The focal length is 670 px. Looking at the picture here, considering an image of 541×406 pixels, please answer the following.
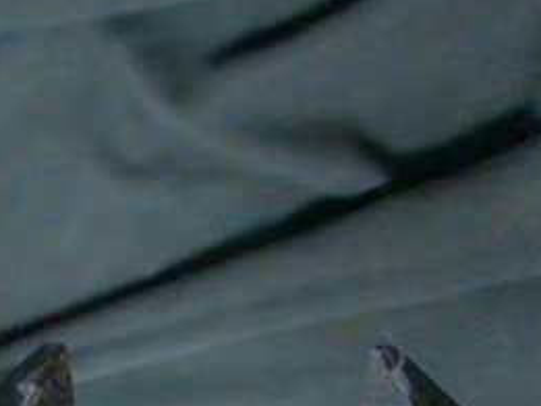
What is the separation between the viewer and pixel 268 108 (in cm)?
23.0

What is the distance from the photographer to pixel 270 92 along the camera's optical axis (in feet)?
0.749

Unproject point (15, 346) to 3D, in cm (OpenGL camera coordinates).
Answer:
(-11.2, -6.3, -29.2)

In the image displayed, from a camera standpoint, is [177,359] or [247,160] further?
[177,359]

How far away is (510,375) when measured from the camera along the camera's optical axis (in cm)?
23.1

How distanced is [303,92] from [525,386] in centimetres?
12.0

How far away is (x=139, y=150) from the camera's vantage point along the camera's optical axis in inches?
9.83

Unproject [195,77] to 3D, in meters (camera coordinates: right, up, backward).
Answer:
(-0.027, 0.045, -0.235)

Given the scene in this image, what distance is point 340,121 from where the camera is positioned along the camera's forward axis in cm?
22.4

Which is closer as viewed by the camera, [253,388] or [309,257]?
[309,257]

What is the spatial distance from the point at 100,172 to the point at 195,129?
0.045 metres

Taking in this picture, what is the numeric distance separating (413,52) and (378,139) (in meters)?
0.030

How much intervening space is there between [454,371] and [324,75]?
109 millimetres

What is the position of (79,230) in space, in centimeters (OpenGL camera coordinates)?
(-7.7, -1.1, -26.7)

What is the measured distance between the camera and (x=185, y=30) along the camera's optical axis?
0.232 metres

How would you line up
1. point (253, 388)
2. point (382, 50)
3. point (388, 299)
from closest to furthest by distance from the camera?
point (382, 50) → point (388, 299) → point (253, 388)

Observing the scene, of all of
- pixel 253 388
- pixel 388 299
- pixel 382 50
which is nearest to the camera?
pixel 382 50

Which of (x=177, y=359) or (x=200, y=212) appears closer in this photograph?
(x=200, y=212)

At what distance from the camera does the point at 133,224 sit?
25.9cm

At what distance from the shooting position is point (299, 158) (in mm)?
232

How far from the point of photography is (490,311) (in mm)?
227

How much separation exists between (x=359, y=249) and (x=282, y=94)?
59mm

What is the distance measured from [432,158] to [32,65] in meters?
0.154
